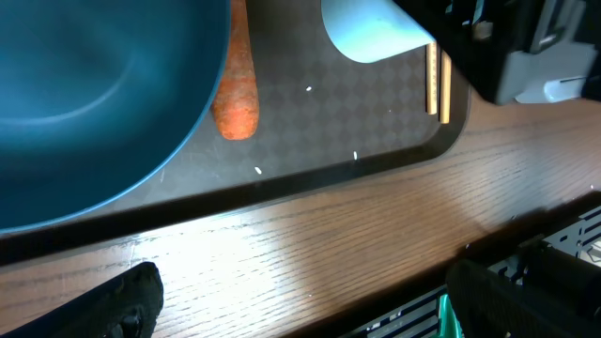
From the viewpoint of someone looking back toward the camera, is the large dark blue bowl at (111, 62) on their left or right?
right
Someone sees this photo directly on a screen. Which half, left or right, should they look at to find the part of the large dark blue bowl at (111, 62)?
left
